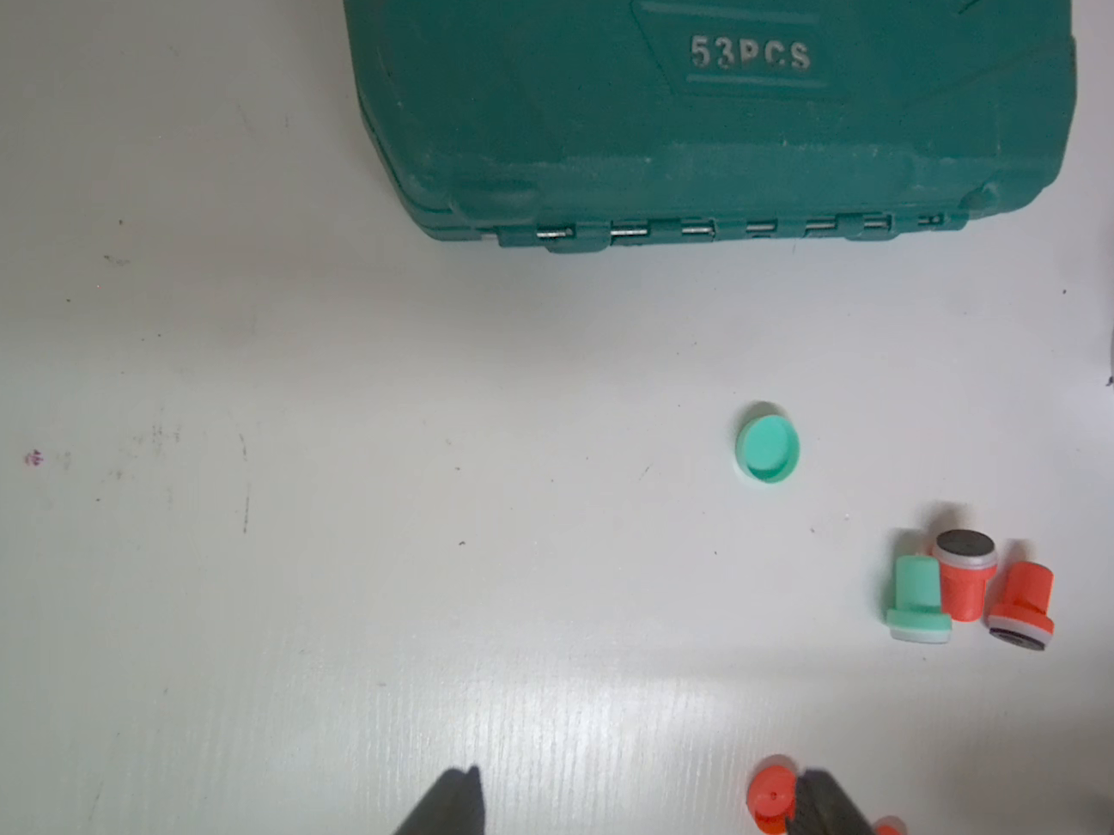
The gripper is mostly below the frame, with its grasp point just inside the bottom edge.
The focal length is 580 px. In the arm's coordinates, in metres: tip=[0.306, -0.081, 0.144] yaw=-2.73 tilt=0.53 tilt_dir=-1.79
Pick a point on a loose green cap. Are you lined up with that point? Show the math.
Loose green cap: at (768, 448)
Spot straight below the gripper: (527, 598)
Gap right in the picture ≈ 0.099 m
Gap up in the picture ≈ 0.053 m
Picture right, in the arm's axes = (cos(yaw), sin(yaw)) = (cos(-2.73), sin(-2.73)) = (-0.916, -0.400)
Picture up, in the arm's axes = (-sin(yaw), cos(yaw)) = (0.400, -0.916)
Move = gap right × picture right + gap up × picture up = 0.099 × (-0.916, -0.400) + 0.053 × (0.400, -0.916) = (-0.069, -0.088) m
New position = tip + move = (0.306, -0.081) + (-0.069, -0.088) = (0.237, -0.169) m
Distance to move = √((-0.069)² + (-0.088)²) = 0.112 m
Lined up (within 0.02 m)? 0.112 ≥ 0.02, so no
